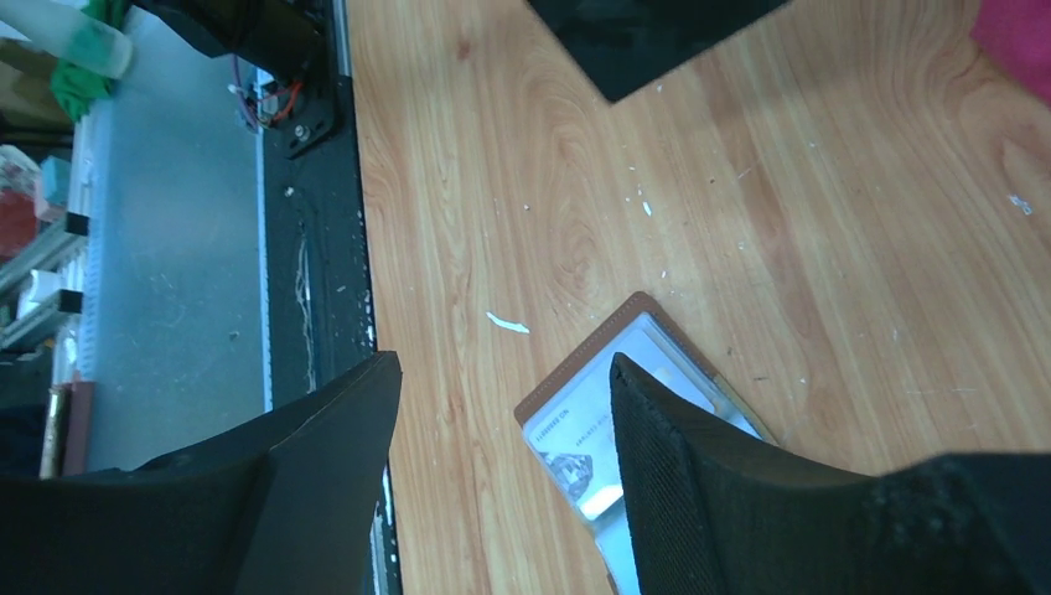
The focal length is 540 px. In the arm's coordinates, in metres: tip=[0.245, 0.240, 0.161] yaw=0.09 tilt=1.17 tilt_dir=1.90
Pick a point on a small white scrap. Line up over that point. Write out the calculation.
Small white scrap: pixel (501, 322)
Spot straight below the gripper: (653, 392)
Gap right in the image ≈ -0.093 m
Gap up in the image ≈ 0.046 m
Image right, in the arm's axes = (cos(yaw), sin(yaw)) = (cos(0.09), sin(0.09)) = (0.996, 0.090)
Image up, in the arm's axes = (-sin(yaw), cos(yaw)) = (-0.090, 0.996)
Move = gap right × image right + gap up × image up = -0.093 × (0.996, 0.090) + 0.046 × (-0.090, 0.996) = (-0.097, 0.037) m
New position = tip + move = (0.245, 0.240) + (-0.097, 0.037) = (0.148, 0.277) m
Length of the move = √((-0.097)² + 0.037²) = 0.104 m
Lined up before the move (within 0.02 m)? 0.104 ≥ 0.02, so no
